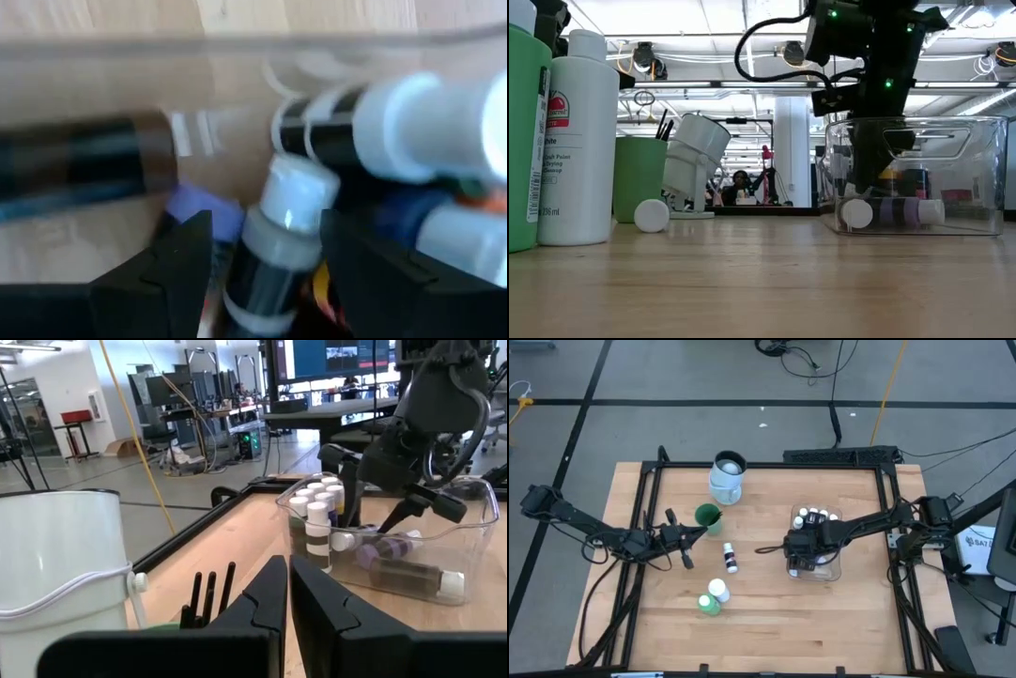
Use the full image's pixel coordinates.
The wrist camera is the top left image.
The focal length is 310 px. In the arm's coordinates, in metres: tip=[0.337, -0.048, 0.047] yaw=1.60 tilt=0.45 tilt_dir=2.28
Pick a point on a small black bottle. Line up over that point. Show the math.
Small black bottle: at (277, 245)
Spot straight below the gripper: (264, 221)
Gap right in the picture: about 0.004 m
Gap up in the picture: about -0.008 m
Picture right, in the arm's axes = (cos(yaw), sin(yaw)) = (cos(1.60), sin(1.60)) = (-0.029, 1.000)
Picture up, in the arm's axes = (-sin(yaw), cos(yaw)) = (-1.000, -0.029)
Move = gap right * picture right + gap up * picture up = 0.004 * (-0.029, 1.000) + (-0.008) * (-1.000, -0.029) = (0.008, 0.004) m
New position = tip + move = (0.337, -0.048) + (0.008, 0.004) = (0.345, -0.044) m
Distance to move = sqrt(0.008^2 + 0.004^2) = 0.009 m
Lined up already (within 0.02 m)? 0.009 < 0.02, so yes
